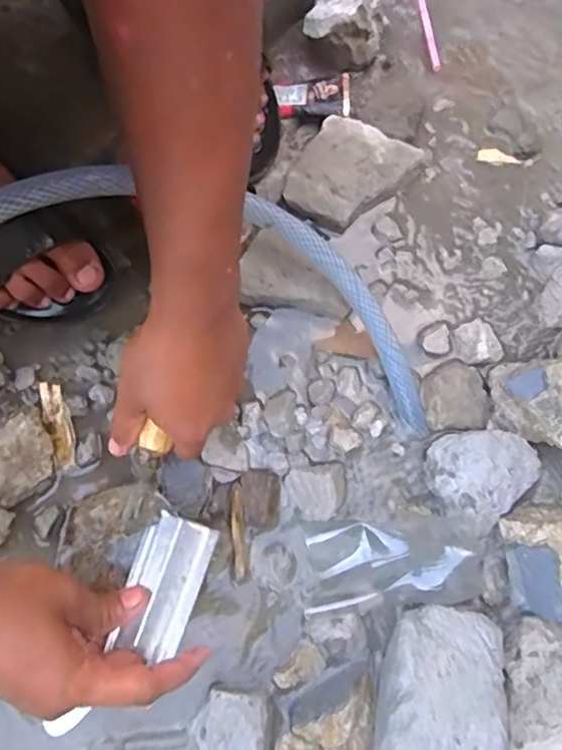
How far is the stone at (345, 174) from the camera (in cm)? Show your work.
Edges: (305, 146), (395, 193)
Real size ≈ 9.0 cm
Size in pixels = sqrt((395 - 305)^2 + (193 - 146)^2) = 102 px
Focal length ≈ 590 px
Distance = focal length * real size / size in pixels = 590 * 9.0 / 102 = 52.1 cm
